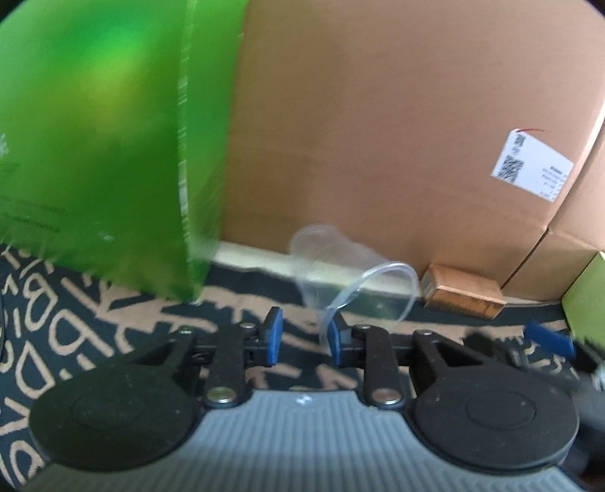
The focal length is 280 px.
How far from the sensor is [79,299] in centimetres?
14.8

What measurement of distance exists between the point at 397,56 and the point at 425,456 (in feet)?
0.56

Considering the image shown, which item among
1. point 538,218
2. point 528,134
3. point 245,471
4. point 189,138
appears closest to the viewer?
point 245,471

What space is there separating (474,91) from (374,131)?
0.234 feet

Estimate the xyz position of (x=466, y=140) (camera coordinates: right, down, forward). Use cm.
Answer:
(10.6, -6.7, 15.1)

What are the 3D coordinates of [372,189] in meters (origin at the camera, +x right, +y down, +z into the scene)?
(0.047, -0.038, 0.183)

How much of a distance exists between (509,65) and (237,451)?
0.708 feet

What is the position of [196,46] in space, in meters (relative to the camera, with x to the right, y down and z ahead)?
(-0.039, -0.072, 0.077)

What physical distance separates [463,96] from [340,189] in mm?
104

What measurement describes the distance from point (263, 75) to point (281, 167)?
62 mm

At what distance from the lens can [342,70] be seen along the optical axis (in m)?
0.13

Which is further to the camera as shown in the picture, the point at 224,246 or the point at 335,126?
the point at 224,246

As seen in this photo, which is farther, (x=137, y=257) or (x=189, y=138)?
(x=137, y=257)

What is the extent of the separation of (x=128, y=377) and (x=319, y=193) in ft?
0.53

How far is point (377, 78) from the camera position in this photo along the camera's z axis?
0.440 ft

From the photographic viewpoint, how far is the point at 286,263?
0.22m

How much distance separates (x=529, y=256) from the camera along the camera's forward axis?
0.21m

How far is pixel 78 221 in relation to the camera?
12.6 centimetres

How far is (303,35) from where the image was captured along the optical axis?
121 millimetres

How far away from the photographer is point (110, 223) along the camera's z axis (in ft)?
0.41

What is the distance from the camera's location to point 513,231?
0.633ft

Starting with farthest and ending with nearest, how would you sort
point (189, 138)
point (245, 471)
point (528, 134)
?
point (528, 134) > point (189, 138) > point (245, 471)

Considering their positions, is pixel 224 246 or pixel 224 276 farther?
pixel 224 246
